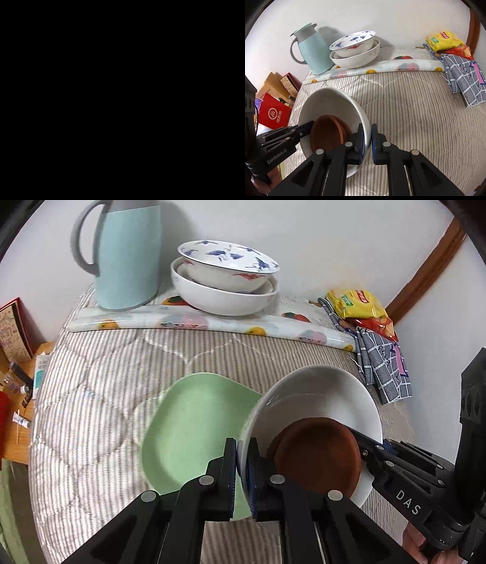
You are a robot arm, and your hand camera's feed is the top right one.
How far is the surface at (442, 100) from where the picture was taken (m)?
about 0.208 m
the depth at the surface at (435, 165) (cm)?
about 13.6 cm
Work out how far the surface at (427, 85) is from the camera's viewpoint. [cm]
about 24.2 cm
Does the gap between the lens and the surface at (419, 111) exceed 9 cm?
yes
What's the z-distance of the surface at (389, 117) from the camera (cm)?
about 22.4 cm
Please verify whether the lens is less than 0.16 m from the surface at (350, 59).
no
